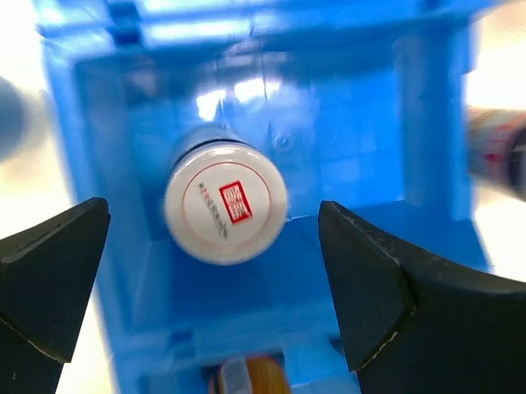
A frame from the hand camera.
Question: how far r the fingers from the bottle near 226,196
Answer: The gap between the jaw tips and the bottle near 226,196 is about 4.6 cm.

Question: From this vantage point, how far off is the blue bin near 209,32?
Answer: Along the camera's viewing axis, the blue bin is 16.9 cm out.

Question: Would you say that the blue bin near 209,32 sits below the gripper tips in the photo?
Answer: No.

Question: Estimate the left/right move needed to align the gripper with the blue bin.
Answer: The left/right gap between the gripper fingers and the blue bin measures 0.2 cm to the left.

